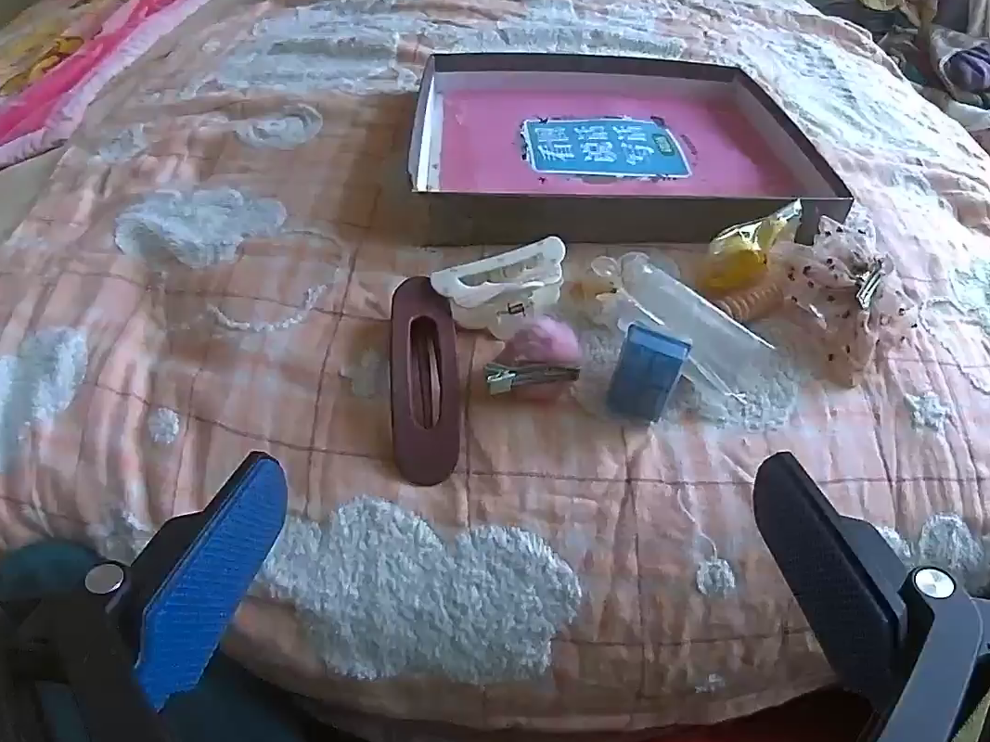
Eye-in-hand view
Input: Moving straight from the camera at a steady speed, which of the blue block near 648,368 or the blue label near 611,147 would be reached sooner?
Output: the blue block
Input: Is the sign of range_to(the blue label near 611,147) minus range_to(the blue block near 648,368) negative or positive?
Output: positive
